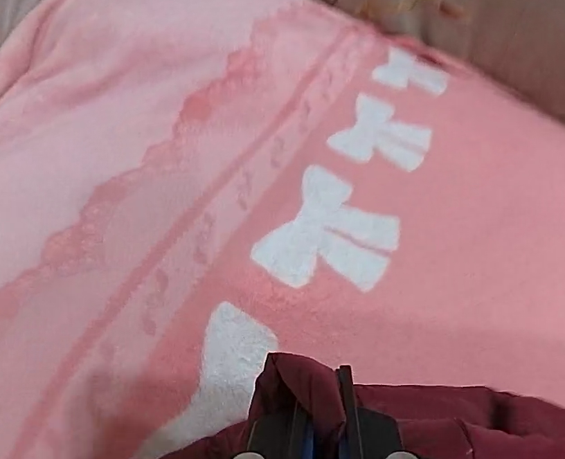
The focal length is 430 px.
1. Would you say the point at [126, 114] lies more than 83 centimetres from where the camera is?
No
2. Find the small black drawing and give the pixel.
Can't see any small black drawing
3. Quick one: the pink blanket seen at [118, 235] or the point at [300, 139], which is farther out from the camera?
The point at [300, 139]
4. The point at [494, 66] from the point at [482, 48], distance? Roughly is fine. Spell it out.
Three centimetres
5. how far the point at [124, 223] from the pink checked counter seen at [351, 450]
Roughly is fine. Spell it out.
No pink checked counter visible
